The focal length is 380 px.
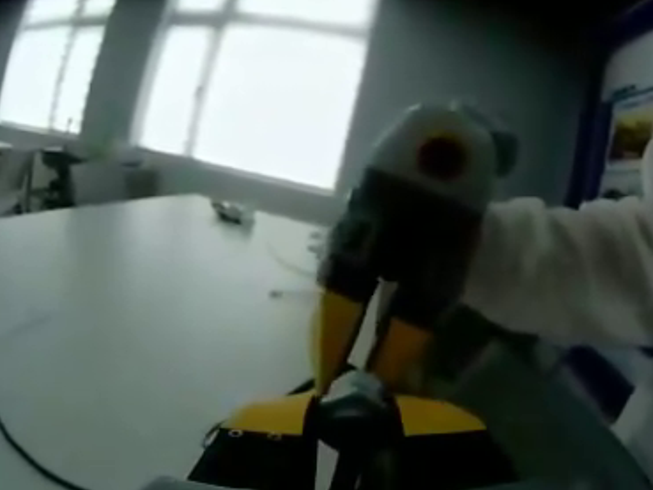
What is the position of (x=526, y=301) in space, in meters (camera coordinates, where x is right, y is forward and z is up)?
(0.172, 0.290, -0.051)

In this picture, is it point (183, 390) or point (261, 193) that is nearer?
point (183, 390)

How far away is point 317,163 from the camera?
2.51m

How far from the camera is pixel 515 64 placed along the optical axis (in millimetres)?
2122

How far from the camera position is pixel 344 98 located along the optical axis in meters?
2.39

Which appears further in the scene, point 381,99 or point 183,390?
point 381,99

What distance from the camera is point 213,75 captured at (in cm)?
247.8

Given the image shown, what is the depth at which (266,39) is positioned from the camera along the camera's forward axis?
2.37 meters

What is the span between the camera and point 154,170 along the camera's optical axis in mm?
2670

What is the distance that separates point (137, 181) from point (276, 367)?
2.43 metres

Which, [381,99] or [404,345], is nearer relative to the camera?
[404,345]

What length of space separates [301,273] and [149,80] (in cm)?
231.9

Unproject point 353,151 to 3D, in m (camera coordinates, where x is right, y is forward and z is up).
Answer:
(0.172, 2.422, 0.619)

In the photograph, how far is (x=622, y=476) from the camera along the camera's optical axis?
14.7 centimetres

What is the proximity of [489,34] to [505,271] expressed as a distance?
8.291 ft

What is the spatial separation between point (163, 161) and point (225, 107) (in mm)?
649

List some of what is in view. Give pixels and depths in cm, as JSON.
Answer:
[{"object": "gland", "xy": [358, 407], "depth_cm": 9.7}]

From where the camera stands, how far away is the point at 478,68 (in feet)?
7.13
